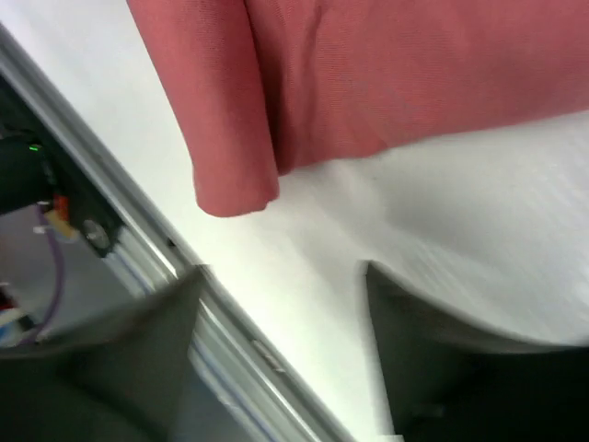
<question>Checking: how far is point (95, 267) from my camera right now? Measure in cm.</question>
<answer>39.8 cm</answer>
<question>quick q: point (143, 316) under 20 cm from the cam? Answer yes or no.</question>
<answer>Yes</answer>
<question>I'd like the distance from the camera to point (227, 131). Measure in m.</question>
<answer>0.136 m</answer>
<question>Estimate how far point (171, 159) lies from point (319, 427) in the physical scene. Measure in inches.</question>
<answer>8.7 in</answer>
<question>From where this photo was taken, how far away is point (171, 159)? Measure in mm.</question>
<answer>240 mm</answer>
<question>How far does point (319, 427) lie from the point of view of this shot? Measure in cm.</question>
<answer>26.9 cm</answer>
